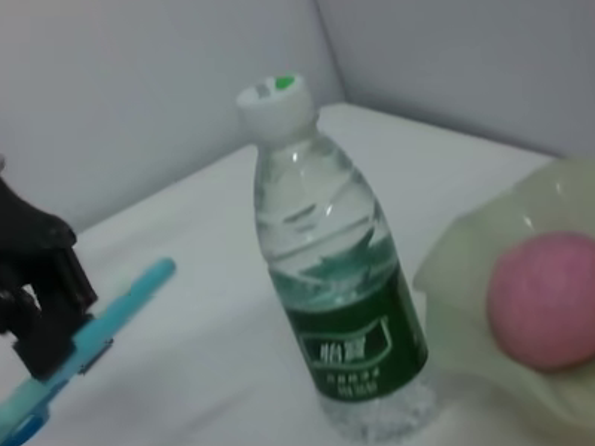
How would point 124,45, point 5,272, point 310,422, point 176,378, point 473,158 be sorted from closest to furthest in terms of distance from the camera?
point 5,272 → point 310,422 → point 176,378 → point 473,158 → point 124,45

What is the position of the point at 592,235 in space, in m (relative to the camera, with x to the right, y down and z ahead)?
(0.158, 0.007, 0.488)

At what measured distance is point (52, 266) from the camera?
0.392 m

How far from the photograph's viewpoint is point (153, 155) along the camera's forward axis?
856mm

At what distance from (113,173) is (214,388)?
0.371 m

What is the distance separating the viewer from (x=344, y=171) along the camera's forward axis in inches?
15.29

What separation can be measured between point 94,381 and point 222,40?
39.7cm

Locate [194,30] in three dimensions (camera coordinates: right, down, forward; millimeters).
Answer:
(-97, -180, 841)

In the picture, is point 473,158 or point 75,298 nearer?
point 75,298

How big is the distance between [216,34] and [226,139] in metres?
0.101

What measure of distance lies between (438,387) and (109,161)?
48.3 centimetres

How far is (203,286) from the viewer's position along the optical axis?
2.116 ft

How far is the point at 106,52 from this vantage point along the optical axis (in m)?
0.808

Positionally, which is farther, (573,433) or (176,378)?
(176,378)

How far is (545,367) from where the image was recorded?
16.58 inches

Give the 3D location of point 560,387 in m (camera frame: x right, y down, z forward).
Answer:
(0.122, 0.076, 0.421)

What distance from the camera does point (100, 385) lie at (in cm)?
57.0

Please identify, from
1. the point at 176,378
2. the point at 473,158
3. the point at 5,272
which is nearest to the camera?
the point at 5,272

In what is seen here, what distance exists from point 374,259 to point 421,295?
0.129 meters

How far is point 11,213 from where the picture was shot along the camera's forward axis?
1.269 ft

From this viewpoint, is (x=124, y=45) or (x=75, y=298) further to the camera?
(x=124, y=45)

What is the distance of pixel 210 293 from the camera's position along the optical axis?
24.85 inches
